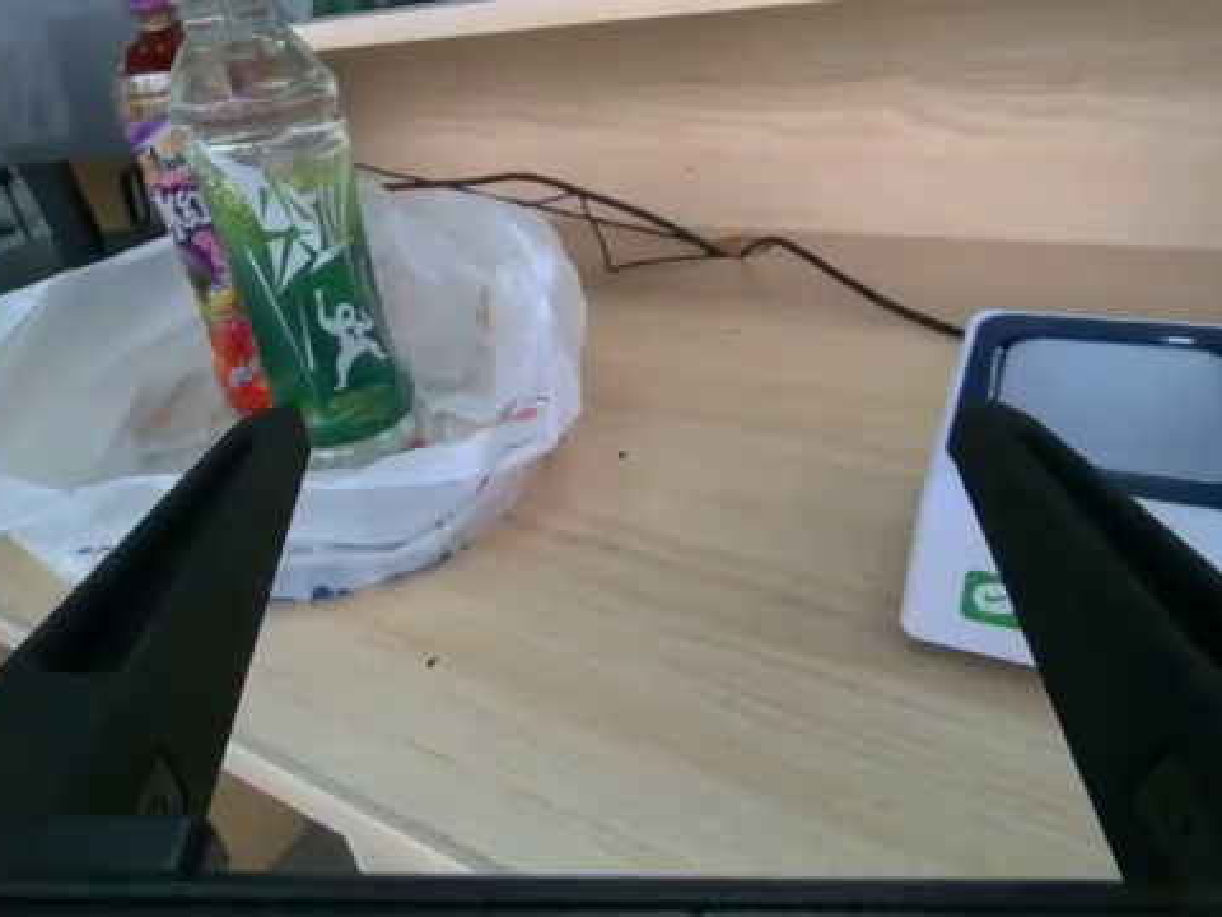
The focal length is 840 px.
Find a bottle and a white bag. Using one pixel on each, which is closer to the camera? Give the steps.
Bottle: pixel (258, 115), depth ≈ 32.2 cm
White bag: pixel (26, 421), depth ≈ 42.0 cm
Compare the depths: 32.2 < 42.0
Closer: bottle
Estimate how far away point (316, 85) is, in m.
0.336
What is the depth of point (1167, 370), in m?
0.269
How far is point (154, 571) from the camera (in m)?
0.088
